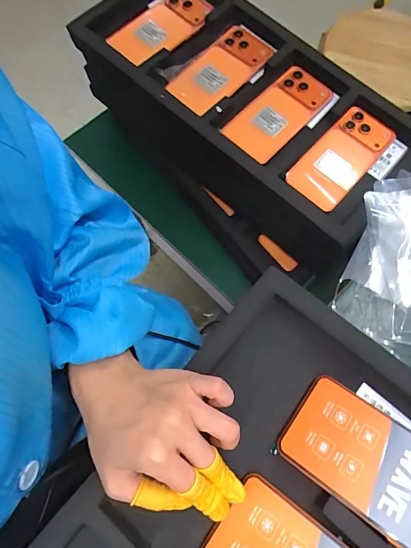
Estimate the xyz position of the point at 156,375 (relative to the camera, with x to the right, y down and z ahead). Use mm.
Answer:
(-37, 81, 289)

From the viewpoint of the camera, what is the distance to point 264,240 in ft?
1.834

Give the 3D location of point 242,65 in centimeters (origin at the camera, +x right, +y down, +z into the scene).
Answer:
(5.4, -29.3, 51.1)

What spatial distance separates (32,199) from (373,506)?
0.322 metres

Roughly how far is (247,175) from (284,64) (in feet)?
0.632

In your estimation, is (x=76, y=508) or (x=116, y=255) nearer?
(x=76, y=508)

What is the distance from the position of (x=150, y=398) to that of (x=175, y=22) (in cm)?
52.1

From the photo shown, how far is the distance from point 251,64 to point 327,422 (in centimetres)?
47.5

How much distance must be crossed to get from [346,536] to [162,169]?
558 millimetres

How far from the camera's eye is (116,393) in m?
0.271

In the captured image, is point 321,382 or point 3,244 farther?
point 321,382

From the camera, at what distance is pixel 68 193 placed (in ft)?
1.047

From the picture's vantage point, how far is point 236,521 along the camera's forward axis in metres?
0.270

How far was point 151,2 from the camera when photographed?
536 millimetres

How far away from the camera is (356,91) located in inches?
18.94

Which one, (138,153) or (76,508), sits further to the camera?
(138,153)

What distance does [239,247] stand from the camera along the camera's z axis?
1.847 ft

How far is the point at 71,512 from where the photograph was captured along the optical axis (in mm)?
275

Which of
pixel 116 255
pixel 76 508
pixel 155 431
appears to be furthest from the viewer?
pixel 116 255

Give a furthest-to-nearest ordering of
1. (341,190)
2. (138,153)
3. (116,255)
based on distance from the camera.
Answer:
(138,153) > (341,190) > (116,255)

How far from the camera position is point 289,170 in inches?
17.84

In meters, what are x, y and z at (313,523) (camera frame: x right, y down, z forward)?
(0.082, 0.187, 0.259)

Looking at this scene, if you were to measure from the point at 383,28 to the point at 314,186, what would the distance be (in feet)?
1.824
